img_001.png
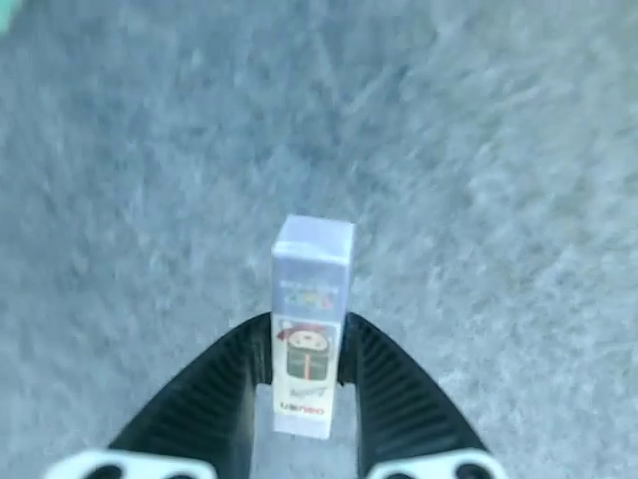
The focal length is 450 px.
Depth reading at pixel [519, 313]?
18.3 cm or so.

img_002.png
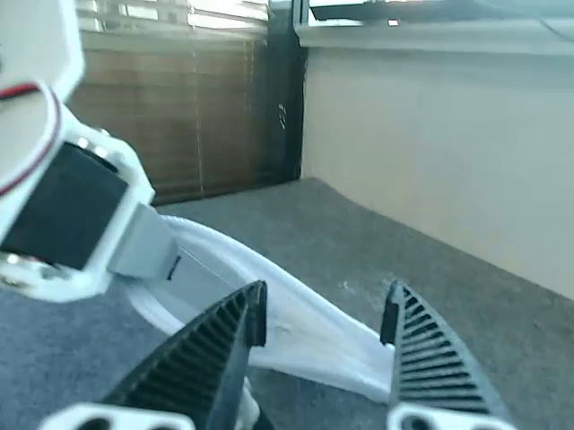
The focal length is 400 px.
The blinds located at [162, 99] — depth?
Depth: 58.1 cm.

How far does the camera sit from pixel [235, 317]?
11.0 cm or so.

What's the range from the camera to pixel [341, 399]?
28.8 cm, roughly.

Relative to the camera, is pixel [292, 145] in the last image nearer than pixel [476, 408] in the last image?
no

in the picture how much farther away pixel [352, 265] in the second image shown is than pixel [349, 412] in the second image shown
Depth difference is 19.0 cm.

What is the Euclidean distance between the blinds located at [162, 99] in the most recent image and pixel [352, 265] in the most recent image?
~35.8 cm

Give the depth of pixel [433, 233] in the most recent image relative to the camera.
Pixel [433, 233] in the most recent image sits about 52.9 cm away.

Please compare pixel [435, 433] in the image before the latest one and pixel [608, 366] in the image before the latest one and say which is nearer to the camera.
Pixel [435, 433] in the image before the latest one is the nearer one.

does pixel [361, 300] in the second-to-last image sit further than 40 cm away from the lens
no

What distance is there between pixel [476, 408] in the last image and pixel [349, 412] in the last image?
Best guess: 22.5 cm.

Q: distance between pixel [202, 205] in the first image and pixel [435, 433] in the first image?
approx 12.0 cm

